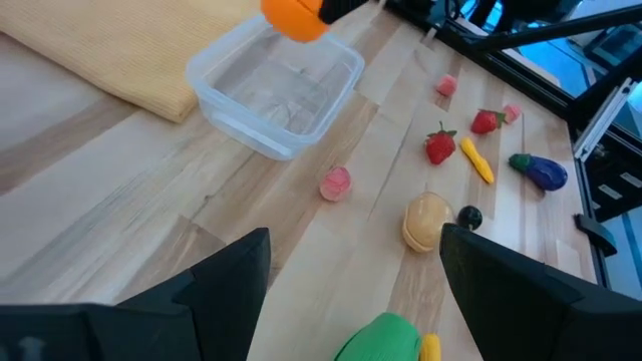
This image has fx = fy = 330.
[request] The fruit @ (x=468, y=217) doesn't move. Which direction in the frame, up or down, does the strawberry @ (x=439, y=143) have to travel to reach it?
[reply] down
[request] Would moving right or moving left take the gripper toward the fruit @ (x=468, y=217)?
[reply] right
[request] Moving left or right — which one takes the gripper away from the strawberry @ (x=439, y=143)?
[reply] left
